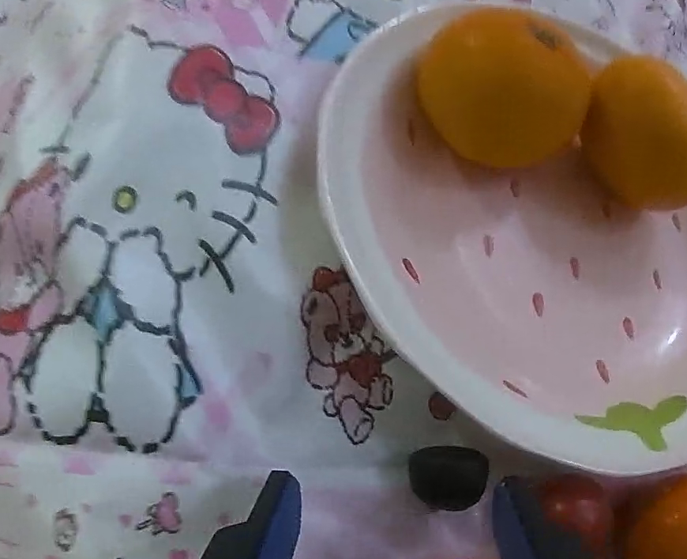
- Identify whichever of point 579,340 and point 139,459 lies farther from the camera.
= point 579,340
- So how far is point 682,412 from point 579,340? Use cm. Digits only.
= 4.7
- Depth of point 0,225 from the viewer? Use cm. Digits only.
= 13.3
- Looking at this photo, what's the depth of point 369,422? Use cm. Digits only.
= 13.8
